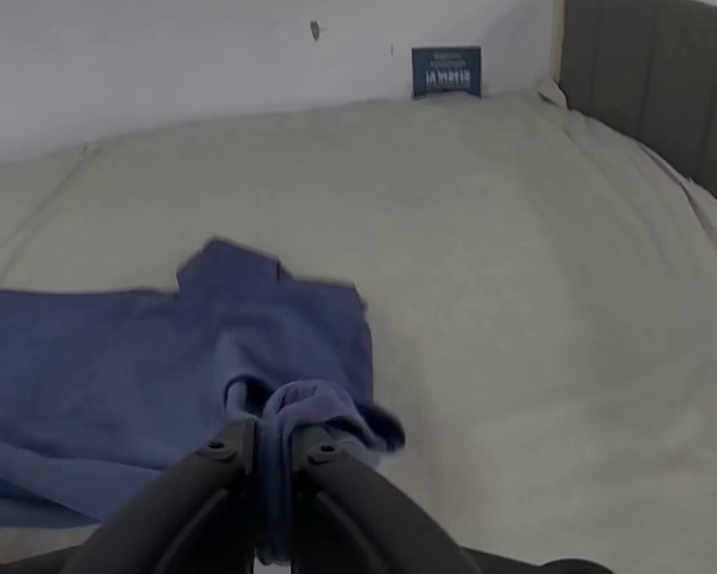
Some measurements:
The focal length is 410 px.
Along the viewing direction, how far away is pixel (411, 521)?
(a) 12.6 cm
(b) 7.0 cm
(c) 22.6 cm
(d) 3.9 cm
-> (b) 7.0 cm
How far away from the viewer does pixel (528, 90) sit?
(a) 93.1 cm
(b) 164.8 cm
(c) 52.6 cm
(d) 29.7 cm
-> (a) 93.1 cm
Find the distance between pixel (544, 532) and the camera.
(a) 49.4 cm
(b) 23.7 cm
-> (b) 23.7 cm
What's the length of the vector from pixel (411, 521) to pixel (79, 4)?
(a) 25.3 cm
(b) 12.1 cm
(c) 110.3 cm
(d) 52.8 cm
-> (c) 110.3 cm
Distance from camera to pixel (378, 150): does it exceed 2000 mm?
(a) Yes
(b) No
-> (b) No
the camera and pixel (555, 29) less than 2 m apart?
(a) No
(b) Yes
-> (b) Yes
